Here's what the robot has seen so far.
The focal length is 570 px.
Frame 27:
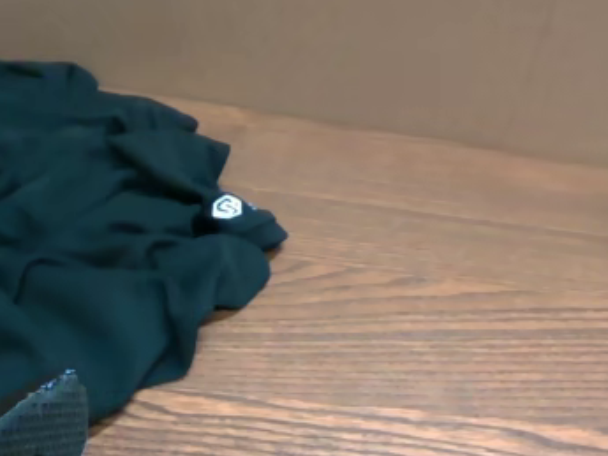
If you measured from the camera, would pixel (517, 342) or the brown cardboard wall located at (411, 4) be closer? Of the brown cardboard wall located at (411, 4) and pixel (517, 342), the one nearer the lens is pixel (517, 342).
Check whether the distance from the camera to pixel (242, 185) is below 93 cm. yes
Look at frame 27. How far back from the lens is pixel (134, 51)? Pixel (134, 51) appears at a camera distance of 58.0 cm.
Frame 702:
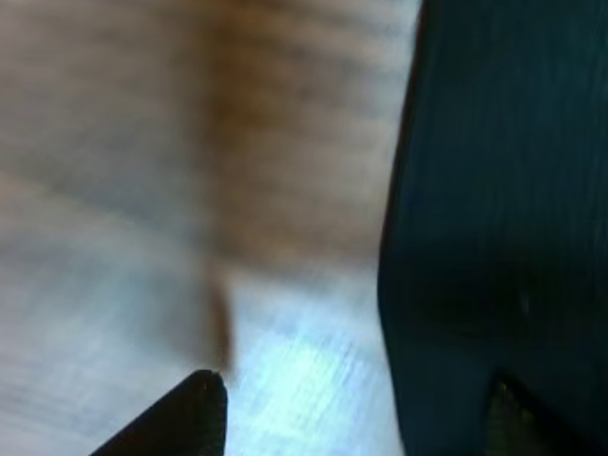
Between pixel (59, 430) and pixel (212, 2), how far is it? The direct distance between pixel (212, 2) and pixel (59, 430) works out to 8.2 cm.
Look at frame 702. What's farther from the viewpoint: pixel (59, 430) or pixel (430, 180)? Comparing pixel (59, 430) with pixel (430, 180), the object at greater depth is pixel (59, 430).
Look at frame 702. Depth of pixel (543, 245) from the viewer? The scene depth at pixel (543, 245) is 9.7 cm.
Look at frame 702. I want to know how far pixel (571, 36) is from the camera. Pixel (571, 36) has a depth from the camera of 8.5 cm.
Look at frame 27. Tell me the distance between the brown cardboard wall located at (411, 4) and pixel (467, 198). Pixel (467, 198) lies at a distance from the brown cardboard wall located at (411, 4) of about 19.3 cm.
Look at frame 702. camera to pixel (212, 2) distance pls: Seen from the camera, pixel (212, 2) lies at a depth of 8.2 cm.
